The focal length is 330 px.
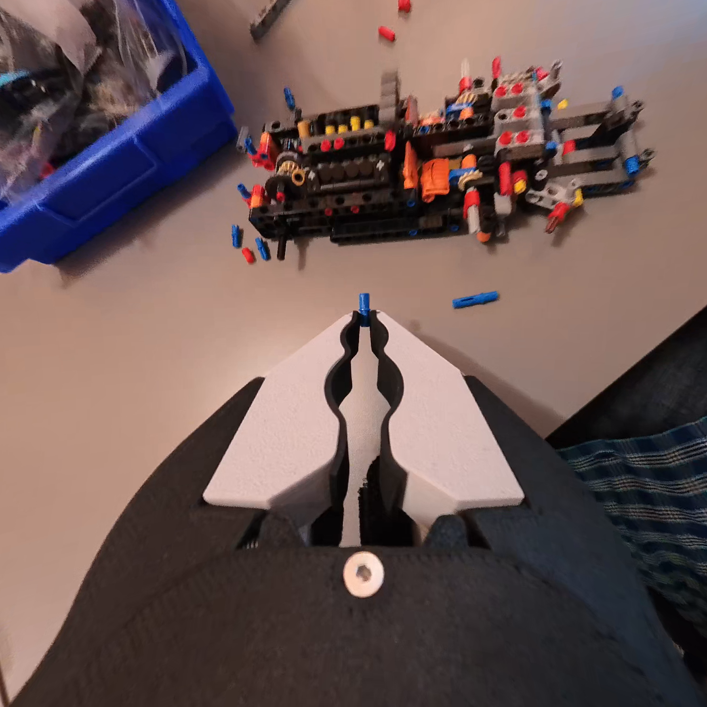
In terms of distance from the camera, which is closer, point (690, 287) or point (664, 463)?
point (690, 287)

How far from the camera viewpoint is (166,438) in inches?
8.40

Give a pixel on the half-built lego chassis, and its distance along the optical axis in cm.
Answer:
(440, 158), 18.7 cm

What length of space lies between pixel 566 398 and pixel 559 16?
25.1cm

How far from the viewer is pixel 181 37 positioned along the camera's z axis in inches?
7.72

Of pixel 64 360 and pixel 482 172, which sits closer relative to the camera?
pixel 482 172

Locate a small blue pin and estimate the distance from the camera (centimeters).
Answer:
[364,301], 14.7 centimeters

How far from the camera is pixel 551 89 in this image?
0.182 m

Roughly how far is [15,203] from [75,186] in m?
0.032

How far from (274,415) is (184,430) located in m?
0.158

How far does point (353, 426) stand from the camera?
0.185 m

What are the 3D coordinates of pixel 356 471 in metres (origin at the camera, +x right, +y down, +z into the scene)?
(0.002, 0.064, 0.179)

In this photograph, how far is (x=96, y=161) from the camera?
0.686ft

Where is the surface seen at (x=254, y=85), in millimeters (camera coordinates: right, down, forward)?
(-79, -215, 261)

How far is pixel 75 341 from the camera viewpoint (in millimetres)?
250

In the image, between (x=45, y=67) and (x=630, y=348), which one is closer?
(x=630, y=348)

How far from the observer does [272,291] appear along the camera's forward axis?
0.217m

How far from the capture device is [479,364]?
17.5 centimetres

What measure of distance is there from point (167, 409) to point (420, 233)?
7.72 inches
